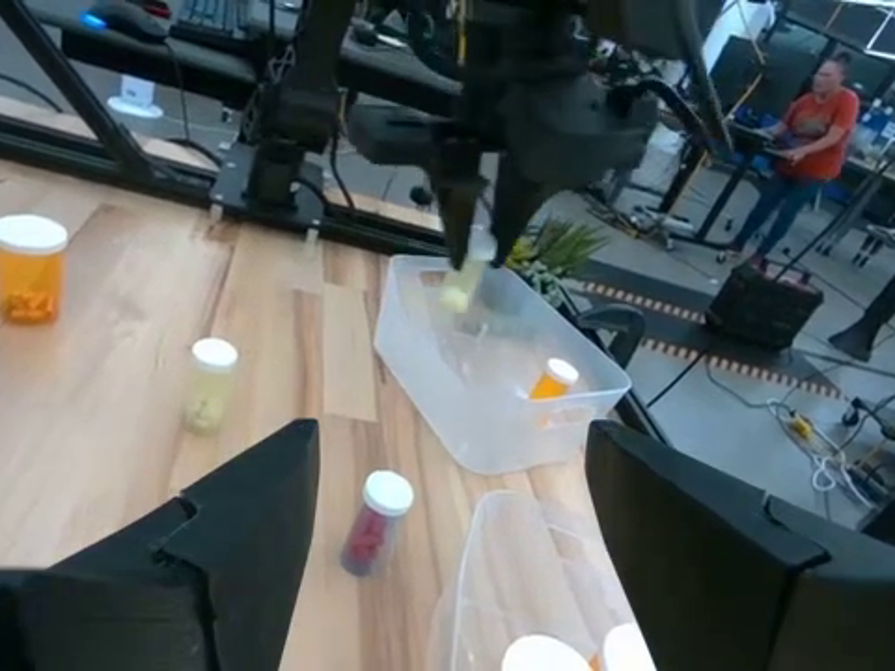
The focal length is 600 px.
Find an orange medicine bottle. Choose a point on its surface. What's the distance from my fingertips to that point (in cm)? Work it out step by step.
Where the fingertips would meet: pixel (464, 440), depth ≈ 10.9 cm
Orange medicine bottle: pixel (28, 235), depth ≈ 39.5 cm
Forward = object depth - fingertip depth = 39.5 - 10.9 = 28.6 cm
Right of the fingertips ≈ -26.0 cm
Down from the fingertips ≈ -8.6 cm
Straight-line distance = √(forward² + right² + down²) = √(28.6² + (-26.0)² + (-8.6)²) = 39.6 cm
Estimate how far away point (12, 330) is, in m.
0.411
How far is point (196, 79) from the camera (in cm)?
96.0
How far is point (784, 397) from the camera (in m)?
3.119
